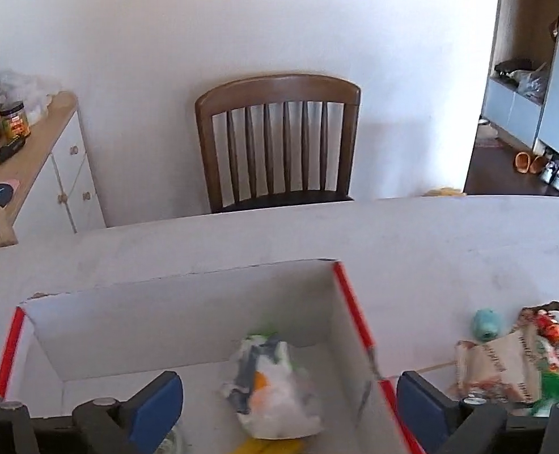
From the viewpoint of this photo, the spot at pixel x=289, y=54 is 114.0 centimeters away.
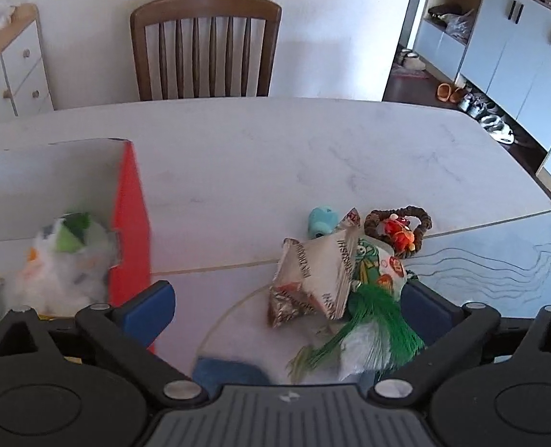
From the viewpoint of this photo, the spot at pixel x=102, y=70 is 103.5 centimeters away.
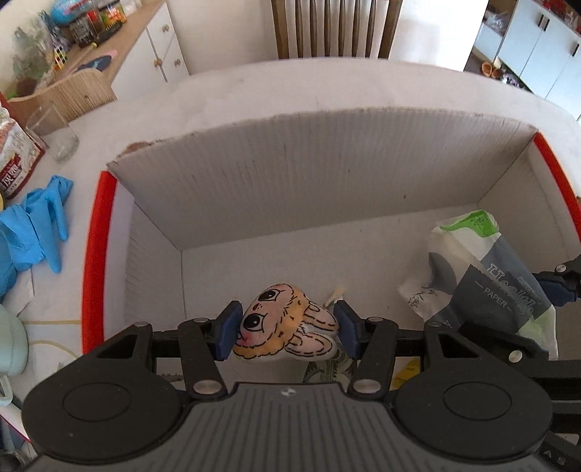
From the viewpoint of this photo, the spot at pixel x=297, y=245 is 20.9 centimeters away.
